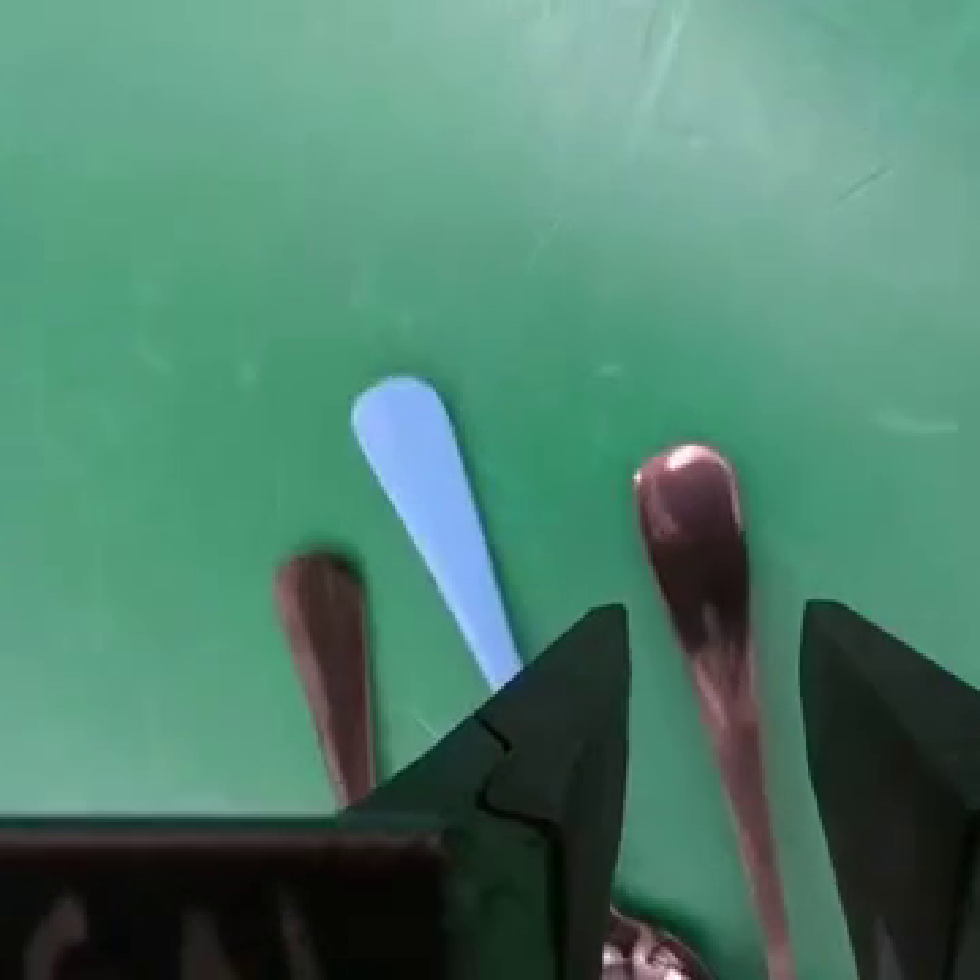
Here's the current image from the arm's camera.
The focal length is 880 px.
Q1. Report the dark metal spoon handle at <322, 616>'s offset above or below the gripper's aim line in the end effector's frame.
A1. 34 mm down

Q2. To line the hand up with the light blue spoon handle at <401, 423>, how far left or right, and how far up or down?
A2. 55 mm to the left and 6 mm up

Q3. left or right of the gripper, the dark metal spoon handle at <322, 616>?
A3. left

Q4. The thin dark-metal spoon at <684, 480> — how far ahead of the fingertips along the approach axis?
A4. approximately 73 mm

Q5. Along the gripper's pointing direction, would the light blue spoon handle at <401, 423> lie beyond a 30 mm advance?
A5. yep

